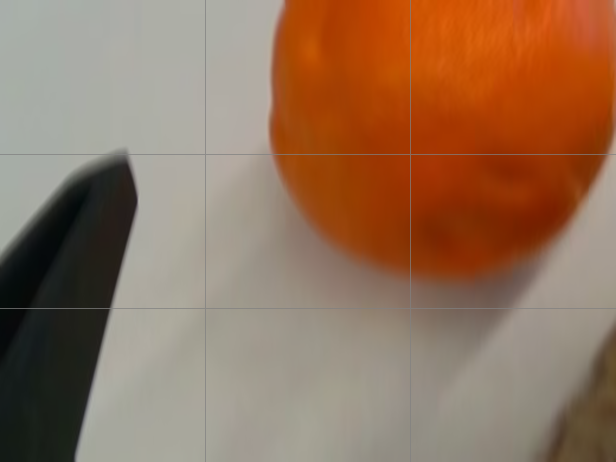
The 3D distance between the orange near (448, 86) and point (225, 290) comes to 0.09 m.
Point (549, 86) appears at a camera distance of 0.13 m.
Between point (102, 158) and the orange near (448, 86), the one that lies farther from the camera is point (102, 158).
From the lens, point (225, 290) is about 0.20 m away.
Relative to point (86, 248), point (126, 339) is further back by 0.09 m.
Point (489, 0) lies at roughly 0.13 m from the camera.
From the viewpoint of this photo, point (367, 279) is 0.19 m away.
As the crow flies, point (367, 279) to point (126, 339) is 0.06 m.
